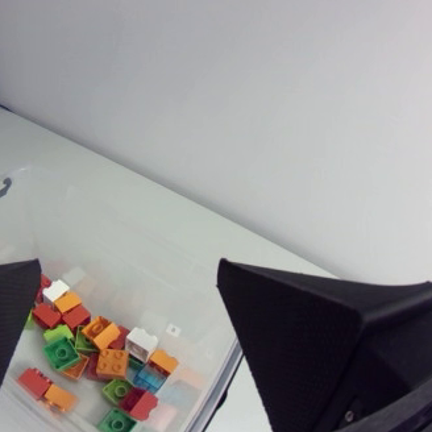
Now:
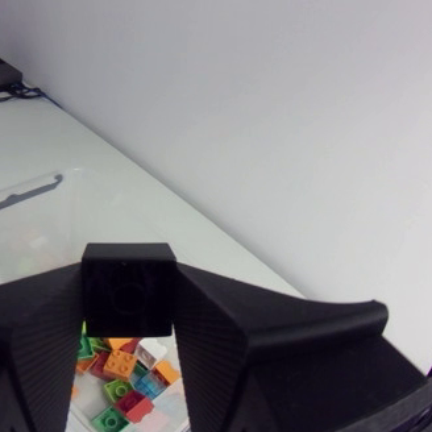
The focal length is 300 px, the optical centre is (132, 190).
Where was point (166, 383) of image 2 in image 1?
[166, 373]
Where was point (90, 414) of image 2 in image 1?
[94, 420]
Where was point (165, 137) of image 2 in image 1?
[117, 119]
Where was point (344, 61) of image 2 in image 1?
[289, 7]
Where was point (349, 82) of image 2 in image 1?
[298, 28]
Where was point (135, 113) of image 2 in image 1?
[83, 101]
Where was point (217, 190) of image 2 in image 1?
[181, 162]
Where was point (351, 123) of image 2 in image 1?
[306, 69]
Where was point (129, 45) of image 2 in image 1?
[65, 33]
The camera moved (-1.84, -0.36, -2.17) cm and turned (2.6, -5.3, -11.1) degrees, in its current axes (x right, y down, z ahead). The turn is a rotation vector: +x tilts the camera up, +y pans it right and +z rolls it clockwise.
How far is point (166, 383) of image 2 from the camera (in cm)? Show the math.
Match in image 1: (166, 373)
Lens distortion: too large to triangulate
Estimated depth ≈ 30.5 cm
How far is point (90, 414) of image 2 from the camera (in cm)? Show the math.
Match in image 1: (94, 420)
Lens distortion: too large to triangulate
Estimated depth ≈ 28.0 cm
